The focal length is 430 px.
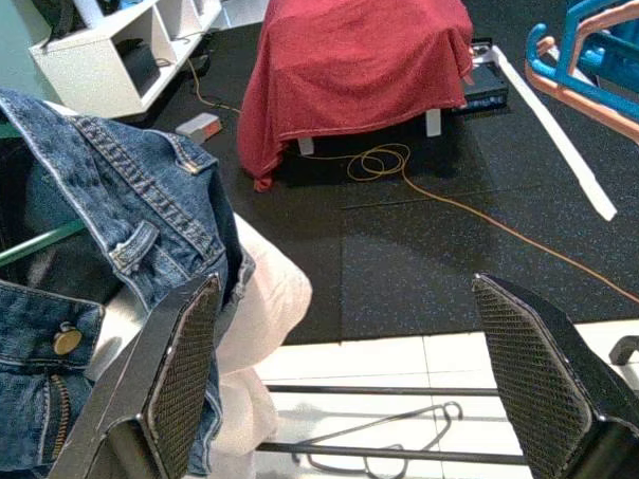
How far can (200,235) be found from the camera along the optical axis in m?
0.300

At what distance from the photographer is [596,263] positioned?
0.994 meters

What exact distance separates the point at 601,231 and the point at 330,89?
762 millimetres

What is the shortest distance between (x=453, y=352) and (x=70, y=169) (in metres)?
0.847

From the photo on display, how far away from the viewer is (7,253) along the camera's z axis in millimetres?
245

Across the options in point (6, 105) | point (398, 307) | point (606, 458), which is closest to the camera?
point (606, 458)

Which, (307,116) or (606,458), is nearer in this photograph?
(606,458)

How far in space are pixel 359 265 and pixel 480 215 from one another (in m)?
0.361

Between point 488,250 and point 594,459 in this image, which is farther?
point 488,250

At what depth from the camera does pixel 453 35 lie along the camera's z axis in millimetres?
1032

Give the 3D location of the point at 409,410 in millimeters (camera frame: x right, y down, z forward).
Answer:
(177, 336, 855)

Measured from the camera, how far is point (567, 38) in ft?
0.797

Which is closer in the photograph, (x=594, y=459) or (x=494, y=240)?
(x=594, y=459)

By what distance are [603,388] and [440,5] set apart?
1.220 metres

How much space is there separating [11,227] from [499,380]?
28.4cm

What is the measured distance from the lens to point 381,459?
807 mm

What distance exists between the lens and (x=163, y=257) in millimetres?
273

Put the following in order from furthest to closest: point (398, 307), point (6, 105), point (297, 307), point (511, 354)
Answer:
1. point (398, 307)
2. point (297, 307)
3. point (6, 105)
4. point (511, 354)

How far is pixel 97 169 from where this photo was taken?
0.258 metres

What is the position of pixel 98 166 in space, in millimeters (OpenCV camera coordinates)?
(-134, -44, 260)

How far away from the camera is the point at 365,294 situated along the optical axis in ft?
3.492

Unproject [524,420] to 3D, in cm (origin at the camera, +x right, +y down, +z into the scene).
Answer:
(4.1, 3.6, 8.8)

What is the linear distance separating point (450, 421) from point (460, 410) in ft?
0.097
